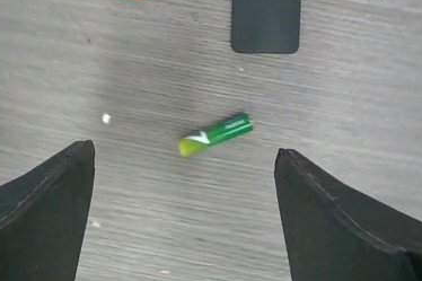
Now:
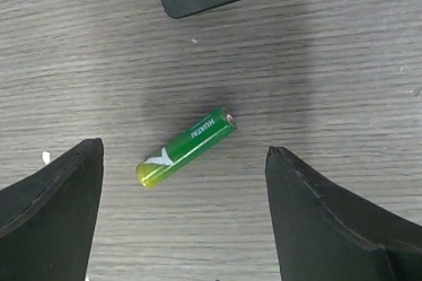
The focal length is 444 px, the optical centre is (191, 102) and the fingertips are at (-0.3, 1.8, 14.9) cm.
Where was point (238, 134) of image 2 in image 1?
[249, 135]
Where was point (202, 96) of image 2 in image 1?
[234, 104]
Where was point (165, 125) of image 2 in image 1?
[203, 117]
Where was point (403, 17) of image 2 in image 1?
[357, 90]
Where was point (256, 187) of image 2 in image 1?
[249, 173]
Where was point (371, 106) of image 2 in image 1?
[329, 136]
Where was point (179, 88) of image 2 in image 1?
[221, 95]
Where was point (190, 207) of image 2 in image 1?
[199, 178]
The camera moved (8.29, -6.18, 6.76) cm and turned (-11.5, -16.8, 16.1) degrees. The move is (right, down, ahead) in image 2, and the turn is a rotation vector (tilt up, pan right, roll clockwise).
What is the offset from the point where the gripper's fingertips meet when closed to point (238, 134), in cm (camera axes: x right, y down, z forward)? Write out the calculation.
Same point in image 1: (249, 135)
Lens distortion: small
Without the rotation = (249, 135) rotated by (11.5, 16.8, -16.1) degrees = (385, 6)
Parallax in x = 385 - 238 = 147 px
Pixels from centre = 385 - 191 = 194 px
Depth = (focal length · move right - pixels from centre · move ahead) / parallax = (444 · 8.29 - 194 · 6.76) / 147 = (3680.76 - 1311.44) / 147 = 2369.32 / 147 = 16.1 cm
Right of the camera = (x - centre x) · depth / focal length = (238 - 191) · 16.1 / 444 = 1.7 cm
Down from the camera = (y - centre y) · depth / focal length = (134 - 102) · 16.1 / 444 = 1.2 cm
Offset = (right, down, depth) - fingertips = (1.7, 1.2, 16.1) - (-0.3, 1.8, 14.9) = (2.0, -0.6, 1.2) cm
Would closing now pinch that exact spot? maybe
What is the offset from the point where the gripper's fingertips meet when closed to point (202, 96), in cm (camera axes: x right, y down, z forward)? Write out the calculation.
Same point in image 1: (234, 104)
Lens distortion: small
Without the rotation = (234, 104) rotated by (11.5, 16.8, -16.1) degrees = (360, -22)
Parallax in x = 360 - 202 = 158 px
Pixels from centre = 360 - 191 = 169 px
Depth = (focal length · move right - pixels from centre · move ahead) / parallax = (444 · 8.29 - 169 · 6.76) / 158 = (3680.76 - 1142.44) / 158 = 2538.32 / 158 = 16.1 cm
Right of the camera = (x - centre x) · depth / focal length = (202 - 191) · 16.1 / 444 = 0.4 cm
Down from the camera = (y - centre y) · depth / focal length = (96 - 102) · 16.1 / 444 = -0.2 cm
Offset = (right, down, depth) - fingertips = (0.4, -0.2, 16.1) - (-0.3, 1.8, 14.9) = (0.7, -2.0, 1.2) cm
Would closing now pinch that exact spot? no
